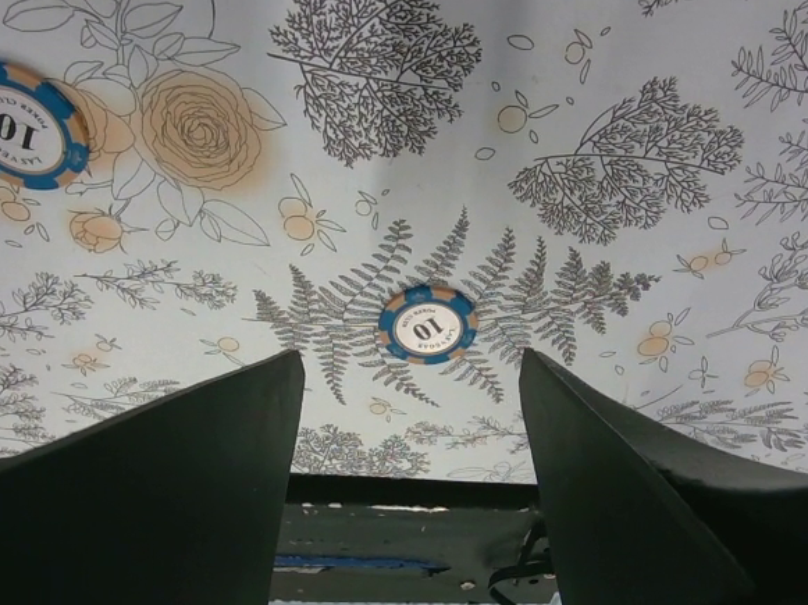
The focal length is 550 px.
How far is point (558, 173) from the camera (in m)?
0.18
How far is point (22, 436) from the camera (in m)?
0.26
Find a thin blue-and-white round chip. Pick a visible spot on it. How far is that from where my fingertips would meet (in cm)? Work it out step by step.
Where the fingertips would meet: at (409, 365), depth ≈ 14.9 cm
Thin blue-and-white round chip: at (32, 135), depth ≈ 16.8 cm
Ahead = object depth − fingertip depth = 16.8 − 14.9 = 1.9 cm
Right of the fingertips ≈ -11.8 cm
Down from the fingertips ≈ -6.9 cm
Straight-line distance = √(ahead² + right² + down²) = √(1.9² + (-11.8)² + (-6.9)²) = 13.8 cm
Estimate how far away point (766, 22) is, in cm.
15.5
